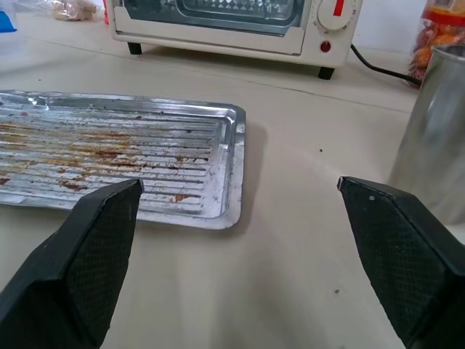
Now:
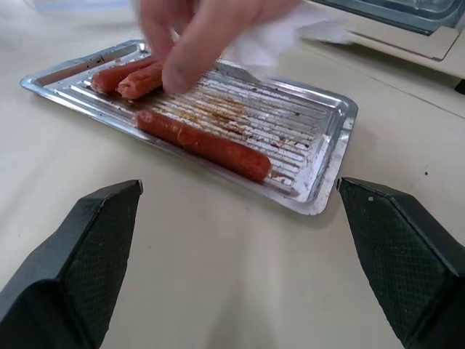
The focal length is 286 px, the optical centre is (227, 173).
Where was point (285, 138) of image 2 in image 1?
[183, 157]
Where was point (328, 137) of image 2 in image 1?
[225, 145]
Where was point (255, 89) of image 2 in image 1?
[139, 116]
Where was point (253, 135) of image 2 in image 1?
[148, 163]
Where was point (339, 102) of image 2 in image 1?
[226, 110]
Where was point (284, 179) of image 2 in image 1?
[191, 199]
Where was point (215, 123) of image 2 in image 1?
[101, 162]
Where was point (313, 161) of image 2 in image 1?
[216, 173]
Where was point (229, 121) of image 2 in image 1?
[117, 155]
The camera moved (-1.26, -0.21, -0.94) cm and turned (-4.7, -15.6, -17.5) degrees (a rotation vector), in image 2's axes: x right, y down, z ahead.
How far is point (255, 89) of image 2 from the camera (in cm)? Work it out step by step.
Same point in image 1: (139, 116)
Lens distortion: small
Corrected for the turn = (139, 116) rotated by (4.7, 15.6, 17.5) degrees = (242, 82)
Shift in x = 242 − 255 = -13 px
Pixels from centre = 242 − 227 = 15 px
Depth = (focal length × move right − pixels from centre × move ahead) / shift = (286 × (-1.26) − 15 × (-0.94)) / (-13) = (-360.36 − (-14.1)) / (-13) = -346.26 / (-13) = 26.6 cm
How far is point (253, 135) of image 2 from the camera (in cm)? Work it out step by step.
Same point in image 1: (148, 163)
Lens distortion: small
Corrected for the turn = (148, 163) rotated by (4.7, 15.6, 17.5) degrees = (236, 129)
Shift in x = 236 − 253 = -17 px
Pixels from centre = 236 − 227 = 9 px
Depth = (focal length × move right − pixels from centre × move ahead) / shift = (286 × (-1.26) − 9 × (-0.94)) / (-17) = (-360.36 − (-8.46)) / (-17) = -351.9 / (-17) = 20.7 cm
